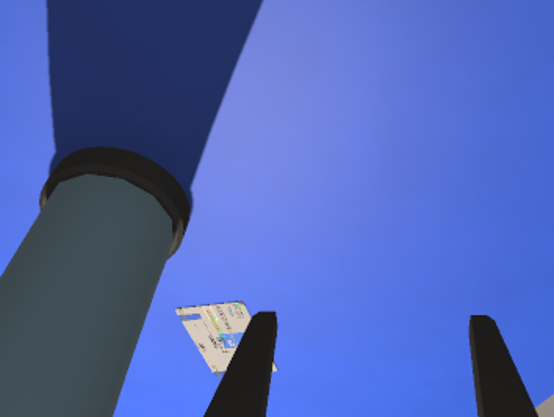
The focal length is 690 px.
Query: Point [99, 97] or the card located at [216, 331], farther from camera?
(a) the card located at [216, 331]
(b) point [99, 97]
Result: (a)
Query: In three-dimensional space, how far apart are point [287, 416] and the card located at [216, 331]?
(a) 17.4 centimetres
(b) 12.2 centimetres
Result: (b)
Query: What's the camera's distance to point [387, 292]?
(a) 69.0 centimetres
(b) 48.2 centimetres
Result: (b)
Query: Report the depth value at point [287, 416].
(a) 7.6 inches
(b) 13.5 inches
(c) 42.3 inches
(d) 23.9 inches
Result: (d)
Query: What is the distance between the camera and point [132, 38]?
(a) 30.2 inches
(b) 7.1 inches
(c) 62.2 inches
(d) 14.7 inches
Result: (d)
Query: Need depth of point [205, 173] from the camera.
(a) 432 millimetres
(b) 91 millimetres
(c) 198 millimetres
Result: (a)
